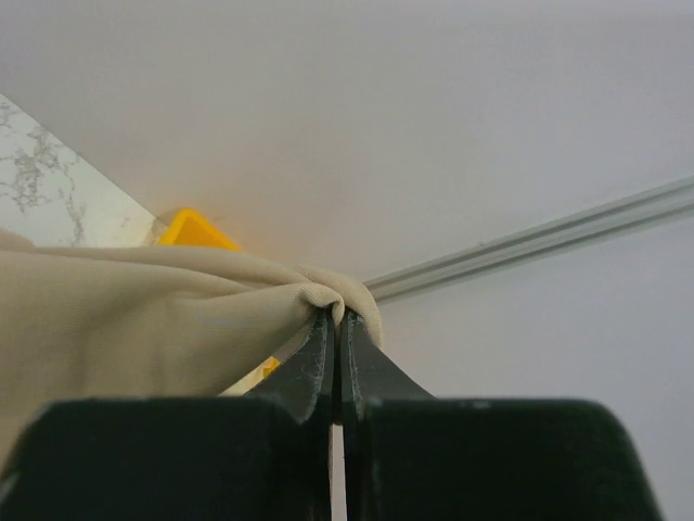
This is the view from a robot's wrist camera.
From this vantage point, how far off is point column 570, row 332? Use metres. The camera is 0.44 m from point column 570, row 332.
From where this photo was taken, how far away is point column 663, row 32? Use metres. The camera is 0.35 m from point column 663, row 32.
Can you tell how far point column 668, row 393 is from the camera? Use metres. Around 0.38 m.
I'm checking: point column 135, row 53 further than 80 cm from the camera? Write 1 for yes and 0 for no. 0
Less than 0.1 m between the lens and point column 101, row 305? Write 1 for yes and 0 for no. 0
